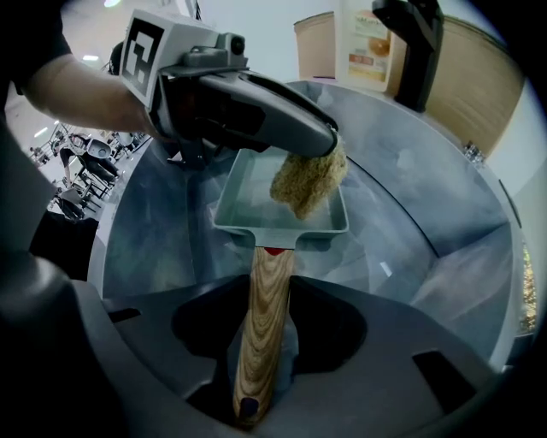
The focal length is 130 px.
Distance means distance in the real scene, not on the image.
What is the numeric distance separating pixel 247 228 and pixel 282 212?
6.9cm

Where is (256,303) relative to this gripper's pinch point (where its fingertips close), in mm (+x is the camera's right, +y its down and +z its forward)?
(-6, 20, -11)

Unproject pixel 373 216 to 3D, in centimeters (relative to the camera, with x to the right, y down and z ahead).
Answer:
(15.5, 0.0, 16.9)

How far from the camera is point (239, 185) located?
22.4 cm

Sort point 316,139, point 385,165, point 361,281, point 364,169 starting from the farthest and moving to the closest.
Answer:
point 364,169
point 385,165
point 361,281
point 316,139

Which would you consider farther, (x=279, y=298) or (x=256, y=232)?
(x=256, y=232)

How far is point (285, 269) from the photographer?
0.11 m

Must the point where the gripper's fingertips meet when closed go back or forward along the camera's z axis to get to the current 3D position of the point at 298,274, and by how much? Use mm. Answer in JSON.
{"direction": "forward", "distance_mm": 39}

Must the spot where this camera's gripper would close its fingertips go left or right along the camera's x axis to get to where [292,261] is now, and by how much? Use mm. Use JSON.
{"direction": "right", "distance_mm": 25}

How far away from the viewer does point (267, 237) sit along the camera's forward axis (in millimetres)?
130

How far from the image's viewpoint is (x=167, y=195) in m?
0.17

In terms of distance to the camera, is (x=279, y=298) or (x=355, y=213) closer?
(x=279, y=298)

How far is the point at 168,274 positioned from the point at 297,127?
0.18 metres

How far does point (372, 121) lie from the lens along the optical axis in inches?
5.60

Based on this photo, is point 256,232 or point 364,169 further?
point 364,169

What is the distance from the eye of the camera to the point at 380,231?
15.5 cm

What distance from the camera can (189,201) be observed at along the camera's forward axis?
22.9 cm

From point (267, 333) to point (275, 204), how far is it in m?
0.16

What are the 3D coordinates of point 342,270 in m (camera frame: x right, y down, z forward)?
(0.087, 0.068, 0.141)

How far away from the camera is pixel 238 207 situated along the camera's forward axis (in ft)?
0.67

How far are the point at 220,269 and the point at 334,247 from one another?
0.15m

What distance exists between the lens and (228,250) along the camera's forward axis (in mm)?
172

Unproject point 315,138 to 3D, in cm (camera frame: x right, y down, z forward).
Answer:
(2.8, -5.0, 7.4)

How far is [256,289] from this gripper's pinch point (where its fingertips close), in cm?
1.3

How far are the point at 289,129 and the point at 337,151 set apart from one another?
42mm

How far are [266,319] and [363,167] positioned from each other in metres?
0.28

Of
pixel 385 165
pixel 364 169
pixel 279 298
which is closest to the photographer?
pixel 279 298
